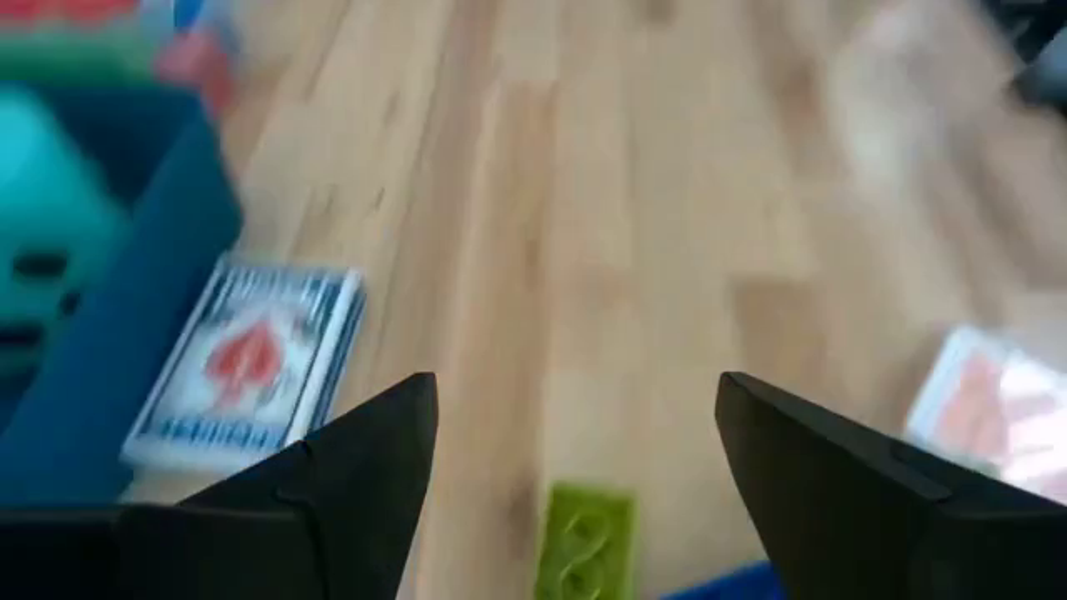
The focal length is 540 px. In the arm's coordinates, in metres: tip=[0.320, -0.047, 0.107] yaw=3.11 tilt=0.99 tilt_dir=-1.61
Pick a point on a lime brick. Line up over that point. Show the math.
Lime brick: at (582, 537)
Spot straight below the gripper: (565, 536)
Gap right in the image ≈ 0.006 m
Gap up in the image ≈ -0.001 m
Image right, in the arm's axes = (cos(yaw), sin(yaw)) = (cos(3.11), sin(3.11)) = (-1.000, 0.032)
Image up, in the arm's axes = (-sin(yaw), cos(yaw)) = (-0.032, -1.000)
Move = gap right * image right + gap up * image up = 0.006 * (-1.000, 0.032) + (-0.001) * (-0.032, -1.000) = (-0.006, 0.001) m
Goal = tip + move = (0.320, -0.047) + (-0.006, 0.001) = (0.314, -0.046) m
Length of the move = sqrt((-0.006)^2 + 0.001^2) = 0.006 m
Lined up before the move (within 0.02 m)? 0.006 < 0.02, so yes
